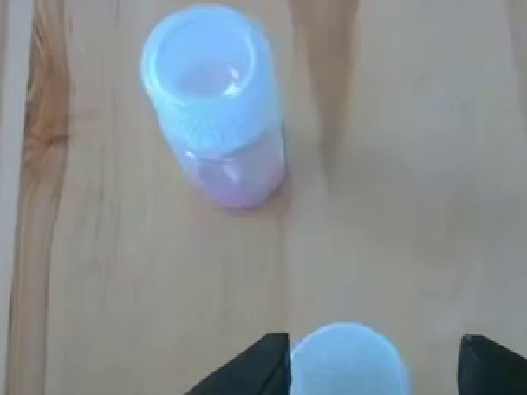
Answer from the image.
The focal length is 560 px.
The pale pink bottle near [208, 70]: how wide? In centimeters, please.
3.1 cm

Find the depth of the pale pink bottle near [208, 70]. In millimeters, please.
139 mm

